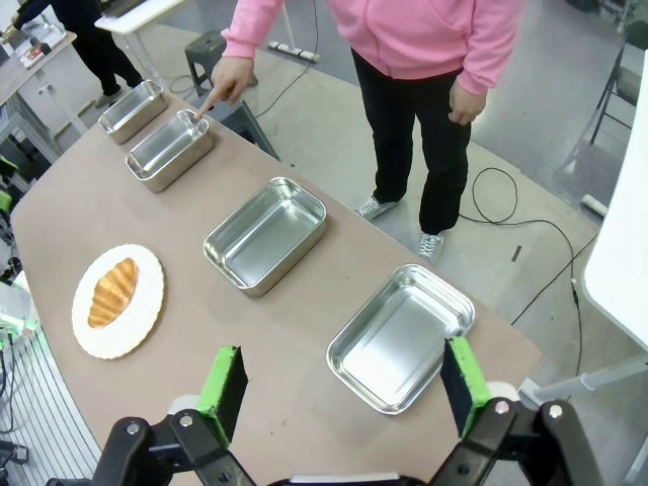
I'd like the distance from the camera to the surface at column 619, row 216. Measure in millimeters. 528 millimetres
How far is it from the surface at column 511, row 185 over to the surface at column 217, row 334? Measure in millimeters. 1591 millimetres
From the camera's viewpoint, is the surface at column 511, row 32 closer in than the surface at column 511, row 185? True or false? true
